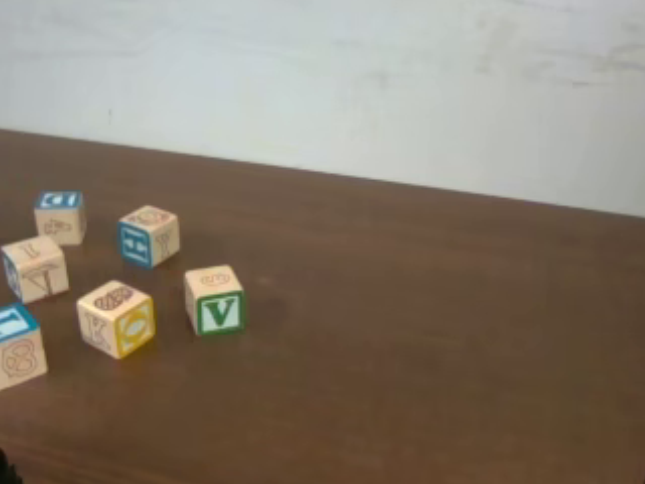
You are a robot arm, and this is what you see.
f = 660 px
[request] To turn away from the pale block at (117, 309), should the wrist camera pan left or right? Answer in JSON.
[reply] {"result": "right"}
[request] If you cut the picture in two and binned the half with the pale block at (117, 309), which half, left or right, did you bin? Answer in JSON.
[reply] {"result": "left"}
